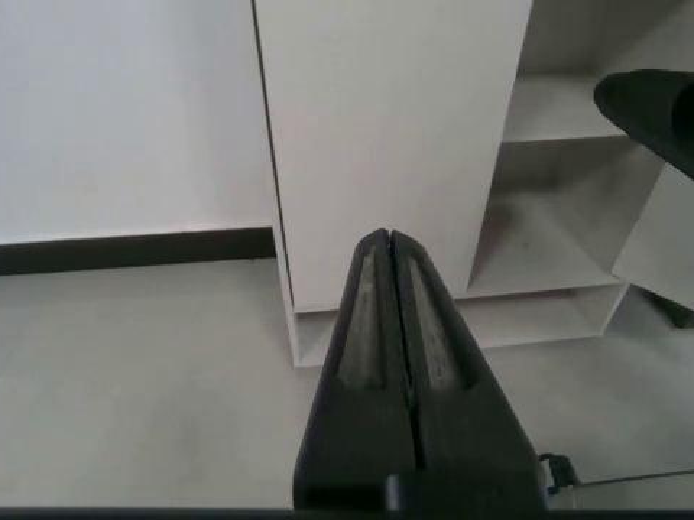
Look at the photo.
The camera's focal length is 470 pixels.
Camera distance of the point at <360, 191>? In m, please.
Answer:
0.488 m
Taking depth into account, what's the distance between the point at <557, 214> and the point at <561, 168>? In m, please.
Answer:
0.084 m
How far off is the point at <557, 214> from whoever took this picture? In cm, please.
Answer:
72.9 cm
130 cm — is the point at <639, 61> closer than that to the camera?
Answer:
yes
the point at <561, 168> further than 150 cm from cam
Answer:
no
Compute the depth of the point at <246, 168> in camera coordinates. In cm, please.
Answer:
73.4 cm
